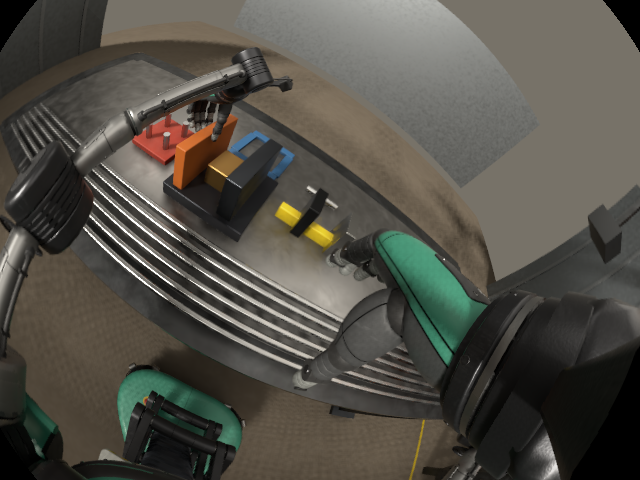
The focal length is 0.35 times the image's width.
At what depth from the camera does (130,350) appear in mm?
721

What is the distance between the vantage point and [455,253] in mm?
3201

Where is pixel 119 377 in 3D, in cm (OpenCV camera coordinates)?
(-96.6, 66.2, 61.5)

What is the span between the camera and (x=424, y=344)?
0.07 meters

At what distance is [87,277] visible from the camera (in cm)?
71.9

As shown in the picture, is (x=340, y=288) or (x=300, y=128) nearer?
(x=340, y=288)

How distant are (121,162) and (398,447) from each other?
226.2 centimetres

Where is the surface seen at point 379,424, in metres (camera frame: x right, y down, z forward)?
(0.426, 1.322, 1.180)

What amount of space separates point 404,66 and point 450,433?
706.5cm

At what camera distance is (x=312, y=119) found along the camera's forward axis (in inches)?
109.16

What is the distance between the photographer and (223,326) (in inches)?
15.79

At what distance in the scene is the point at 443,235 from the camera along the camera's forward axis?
10.594 ft

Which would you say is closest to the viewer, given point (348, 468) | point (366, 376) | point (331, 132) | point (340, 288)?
point (366, 376)

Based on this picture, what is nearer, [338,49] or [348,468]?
[348,468]

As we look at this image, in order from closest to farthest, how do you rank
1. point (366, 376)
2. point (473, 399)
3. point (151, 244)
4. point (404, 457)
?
point (473, 399), point (151, 244), point (366, 376), point (404, 457)

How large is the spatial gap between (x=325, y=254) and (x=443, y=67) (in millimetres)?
6315

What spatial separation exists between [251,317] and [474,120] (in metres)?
6.98

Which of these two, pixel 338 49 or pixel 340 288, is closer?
pixel 340 288

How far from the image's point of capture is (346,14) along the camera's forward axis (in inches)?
139.06

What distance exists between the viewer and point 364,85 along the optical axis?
492.7 cm

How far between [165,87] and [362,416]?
83.47 inches

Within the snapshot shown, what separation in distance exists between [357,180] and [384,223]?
0.23m

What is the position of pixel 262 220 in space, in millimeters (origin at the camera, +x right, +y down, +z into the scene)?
(-153, -52, 582)
